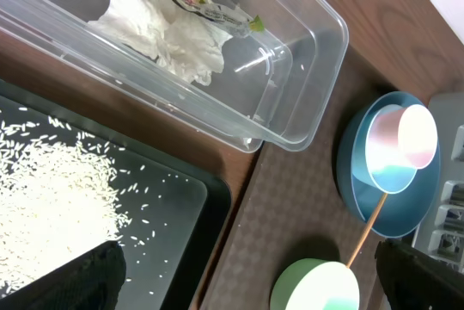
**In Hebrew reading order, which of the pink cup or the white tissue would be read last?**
The white tissue

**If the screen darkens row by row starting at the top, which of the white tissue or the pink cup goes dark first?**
The white tissue

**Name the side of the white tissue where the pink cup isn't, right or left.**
Left

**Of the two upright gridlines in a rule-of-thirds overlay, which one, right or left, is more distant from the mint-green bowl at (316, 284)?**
Left

